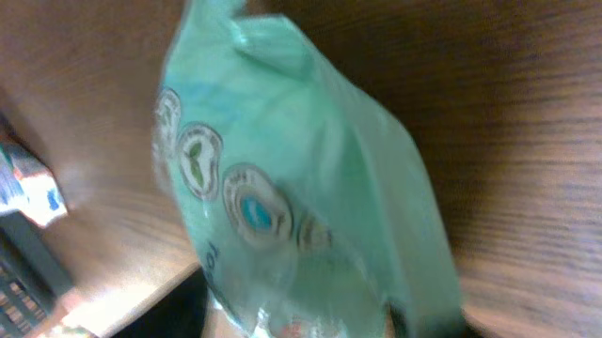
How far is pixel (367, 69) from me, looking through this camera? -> 69 mm
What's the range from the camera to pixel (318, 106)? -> 68 mm
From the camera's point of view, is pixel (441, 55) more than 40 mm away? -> Yep
